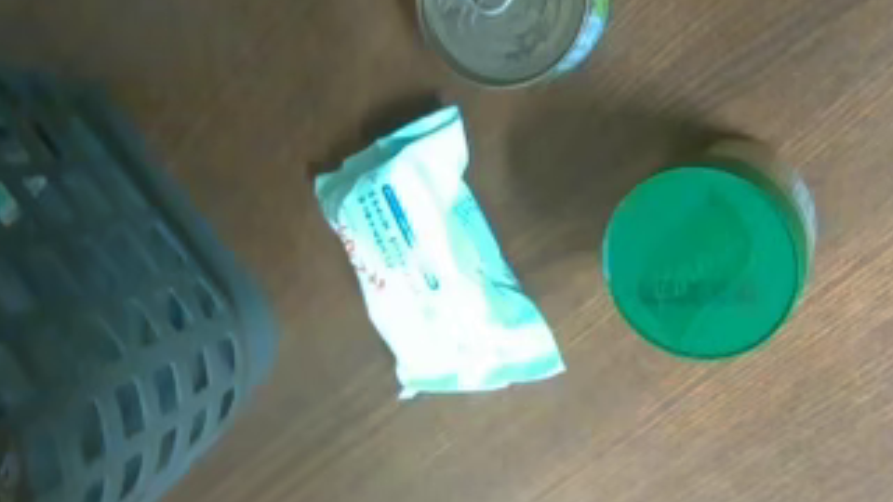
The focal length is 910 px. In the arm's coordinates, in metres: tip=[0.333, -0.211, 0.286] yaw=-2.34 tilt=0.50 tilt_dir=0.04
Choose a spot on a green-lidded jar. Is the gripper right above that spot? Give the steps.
Green-lidded jar: pixel (710, 238)
Where the gripper would land: (743, 178)
Gap right in the image ≈ -0.010 m
Gap up in the image ≈ -0.020 m
Image right, in the arm's axes = (cos(yaw), sin(yaw)) = (cos(-2.34), sin(-2.34)) = (-0.696, -0.718)
Image up, in the arm's axes = (-sin(yaw), cos(yaw)) = (0.718, -0.696)
Move = gap right × image right + gap up × image up = -0.010 × (-0.696, -0.718) + (-0.020) × (0.718, -0.696) = (-0.007, 0.021) m
New position = tip + move = (0.333, -0.211) + (-0.007, 0.021) = (0.326, -0.190) m
Length of the move = √((-0.007)² + 0.021²) = 0.022 m
Lined up (within 0.02 m)? 0.022 ≥ 0.02, so no
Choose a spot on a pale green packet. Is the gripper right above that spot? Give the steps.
Pale green packet: pixel (450, 308)
Where the gripper would land: (743, 178)
Gap right in the image ≈ -0.124 m
Gap up in the image ≈ -0.069 m
Image right, in the arm's axes = (cos(yaw), sin(yaw)) = (cos(-2.34), sin(-2.34)) = (-0.696, -0.718)
Image up, in the arm's axes = (-sin(yaw), cos(yaw)) = (0.718, -0.696)
Move = gap right × image right + gap up × image up = -0.124 × (-0.696, -0.718) + (-0.069) × (0.718, -0.696) = (0.037, 0.137) m
New position = tip + move = (0.333, -0.211) + (0.037, 0.137) = (0.370, -0.074) m
Length of the move = √(0.037² + 0.137²) = 0.142 m
Lined up (within 0.02 m)? 0.142 ≥ 0.02, so no
